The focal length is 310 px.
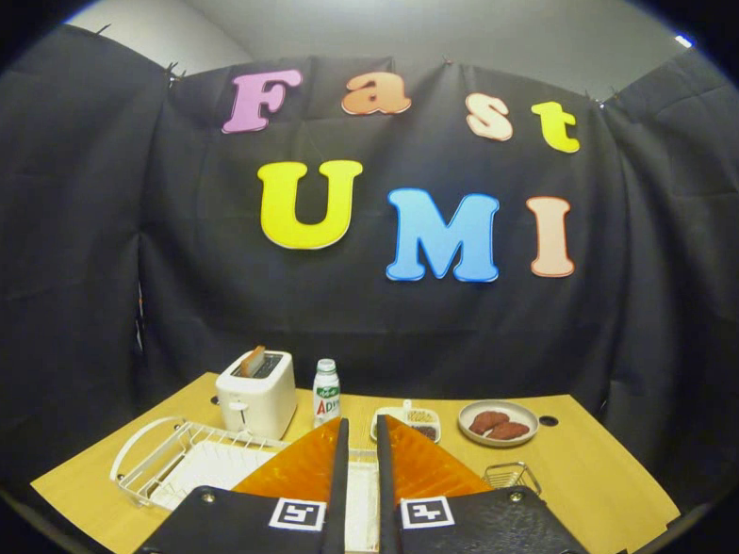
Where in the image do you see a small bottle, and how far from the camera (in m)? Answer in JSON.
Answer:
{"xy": [326, 392], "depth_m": 0.552}

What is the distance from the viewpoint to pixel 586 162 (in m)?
0.931

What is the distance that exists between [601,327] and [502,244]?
0.535 m

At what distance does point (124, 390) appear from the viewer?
2.521 ft

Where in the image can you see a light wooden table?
(604, 484)

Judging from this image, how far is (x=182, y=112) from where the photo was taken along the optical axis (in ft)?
2.985

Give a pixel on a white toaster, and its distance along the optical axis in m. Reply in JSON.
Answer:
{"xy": [256, 393], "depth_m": 0.487}

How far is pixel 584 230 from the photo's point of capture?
2.990 ft

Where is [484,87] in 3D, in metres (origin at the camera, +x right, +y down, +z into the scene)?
(0.450, -0.877, 0.938)

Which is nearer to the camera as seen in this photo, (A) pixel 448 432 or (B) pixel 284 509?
(B) pixel 284 509

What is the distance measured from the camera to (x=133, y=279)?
882mm

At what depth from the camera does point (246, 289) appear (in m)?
0.909

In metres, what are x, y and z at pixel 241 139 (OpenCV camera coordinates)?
(-0.443, -0.562, 0.921)

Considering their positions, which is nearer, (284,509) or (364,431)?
(284,509)

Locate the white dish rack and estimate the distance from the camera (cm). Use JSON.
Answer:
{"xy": [171, 461], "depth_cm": 38.5}

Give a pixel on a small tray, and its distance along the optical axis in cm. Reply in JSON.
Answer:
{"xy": [418, 415], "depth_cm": 64.0}

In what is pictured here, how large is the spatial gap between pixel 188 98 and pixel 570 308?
1746 millimetres

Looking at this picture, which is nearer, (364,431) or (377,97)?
(364,431)

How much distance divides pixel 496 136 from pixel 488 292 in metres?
0.649

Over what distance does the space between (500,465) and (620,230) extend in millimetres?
1040

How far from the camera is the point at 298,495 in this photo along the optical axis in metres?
0.070

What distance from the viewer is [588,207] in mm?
917
